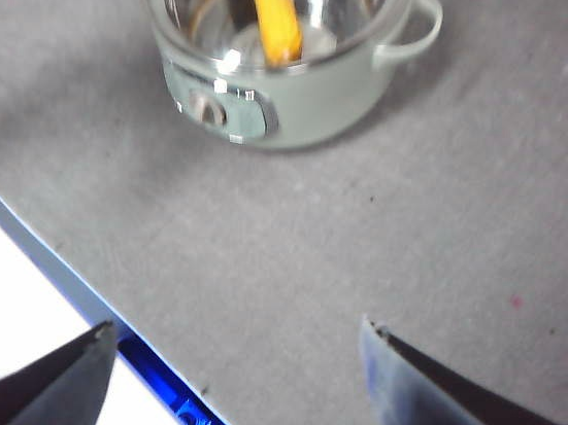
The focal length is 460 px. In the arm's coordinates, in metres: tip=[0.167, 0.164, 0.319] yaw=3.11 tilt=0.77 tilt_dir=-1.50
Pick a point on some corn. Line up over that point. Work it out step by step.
Corn: pixel (277, 28)
Going straight down, the gripper lands at: (277, 402)
Error right in the image ≈ 0.010 m
Error up in the image ≈ 0.329 m
Image right, in the arm's axes = (cos(yaw), sin(yaw)) = (cos(3.11), sin(3.11)) = (-1.000, 0.032)
Image up, in the arm's axes = (-sin(yaw), cos(yaw)) = (-0.032, -1.000)
Move = error right · image right + error up · image up = 0.010 · (-1.000, 0.032) + 0.329 · (-0.032, -1.000) = (-0.021, -0.329) m
Goal = tip + move = (0.167, 0.164) + (-0.021, -0.329) = (0.146, -0.165) m
Length of the move = √((-0.021)² + (-0.329)²) = 0.330 m
Lined up before the move (within 0.02 m)? 0.330 ≥ 0.02, so no
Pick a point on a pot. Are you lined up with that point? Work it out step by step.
Pot: pixel (290, 95)
Going straight down, the gripper lands at: (277, 402)
Error right in the image ≈ 0.018 m
Error up in the image ≈ 0.239 m
Image right, in the arm's axes = (cos(yaw), sin(yaw)) = (cos(3.11), sin(3.11)) = (-1.000, 0.032)
Image up, in the arm's axes = (-sin(yaw), cos(yaw)) = (-0.032, -1.000)
Move = error right · image right + error up · image up = 0.018 · (-1.000, 0.032) + 0.239 · (-0.032, -1.000) = (-0.026, -0.238) m
Goal = tip + move = (0.167, 0.164) + (-0.026, -0.238) = (0.141, -0.074) m
Length of the move = √((-0.026)² + (-0.238)²) = 0.239 m
Lined up (within 0.02 m)? 0.239 ≥ 0.02, so no
